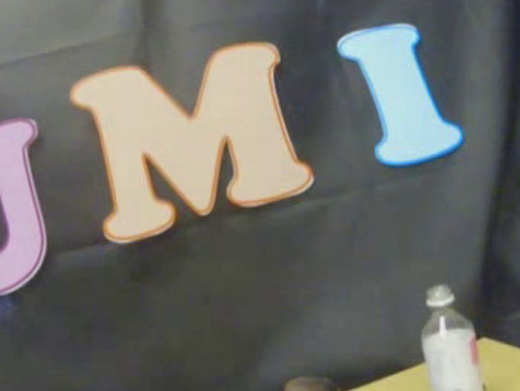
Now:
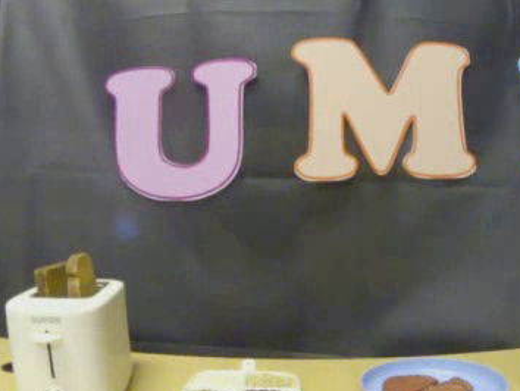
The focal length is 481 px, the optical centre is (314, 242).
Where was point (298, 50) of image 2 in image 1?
[79, 92]
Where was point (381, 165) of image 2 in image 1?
[201, 203]
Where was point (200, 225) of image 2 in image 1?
[29, 316]
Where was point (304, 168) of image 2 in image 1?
[115, 228]
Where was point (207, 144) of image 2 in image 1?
[7, 225]
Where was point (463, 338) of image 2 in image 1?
[352, 367]
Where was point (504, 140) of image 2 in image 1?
[339, 138]
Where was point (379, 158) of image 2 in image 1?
[197, 195]
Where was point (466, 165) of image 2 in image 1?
[300, 178]
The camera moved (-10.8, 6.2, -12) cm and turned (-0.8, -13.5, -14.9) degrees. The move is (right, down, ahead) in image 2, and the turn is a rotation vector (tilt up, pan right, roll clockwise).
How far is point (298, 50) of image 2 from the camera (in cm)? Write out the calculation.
In image 1: (79, 92)
Lens distortion: too large to triangulate
Estimated depth: about 93.3 cm
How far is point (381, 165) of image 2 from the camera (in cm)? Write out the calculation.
In image 1: (201, 203)
Lens distortion: too large to triangulate
Estimated depth: about 95.0 cm
